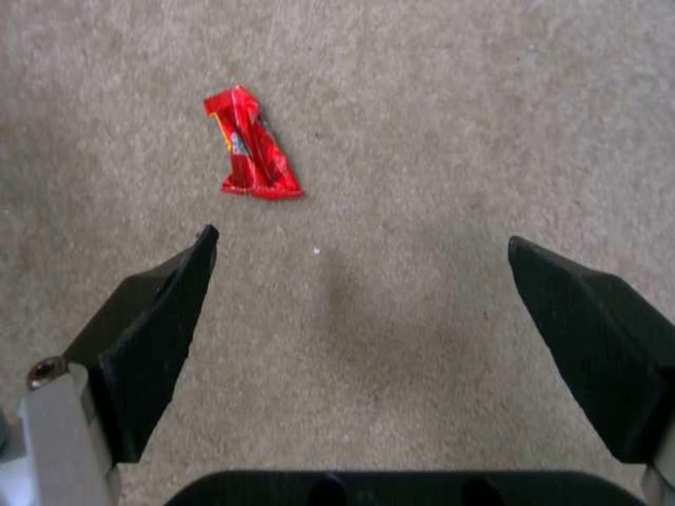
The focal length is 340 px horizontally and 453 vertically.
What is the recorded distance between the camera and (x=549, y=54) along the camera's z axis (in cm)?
26.9

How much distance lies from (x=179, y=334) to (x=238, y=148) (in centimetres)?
14.9

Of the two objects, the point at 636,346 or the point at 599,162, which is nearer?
the point at 636,346

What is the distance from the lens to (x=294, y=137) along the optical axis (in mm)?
251

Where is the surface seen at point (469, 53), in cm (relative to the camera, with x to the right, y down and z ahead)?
(10.4, -11.8, 26.8)

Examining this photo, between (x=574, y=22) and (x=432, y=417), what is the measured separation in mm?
262

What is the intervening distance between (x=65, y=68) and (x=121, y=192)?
8.6cm

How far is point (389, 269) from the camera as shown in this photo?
0.788 feet

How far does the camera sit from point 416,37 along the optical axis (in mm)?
268

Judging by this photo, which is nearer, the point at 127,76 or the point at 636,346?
the point at 636,346

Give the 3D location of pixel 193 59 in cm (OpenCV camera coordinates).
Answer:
(-10.8, -10.9, 25.7)

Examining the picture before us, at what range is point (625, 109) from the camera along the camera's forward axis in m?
0.248

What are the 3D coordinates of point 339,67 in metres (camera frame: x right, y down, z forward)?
(0.002, -0.106, 0.261)

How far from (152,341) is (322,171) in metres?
0.179

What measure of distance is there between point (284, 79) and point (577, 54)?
0.232 metres

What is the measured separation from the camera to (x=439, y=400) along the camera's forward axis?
22.1cm

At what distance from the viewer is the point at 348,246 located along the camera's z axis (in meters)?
0.241

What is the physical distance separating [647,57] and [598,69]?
30 millimetres

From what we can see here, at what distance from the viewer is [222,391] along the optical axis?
223 mm

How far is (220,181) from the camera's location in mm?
245

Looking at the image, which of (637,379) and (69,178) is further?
(69,178)
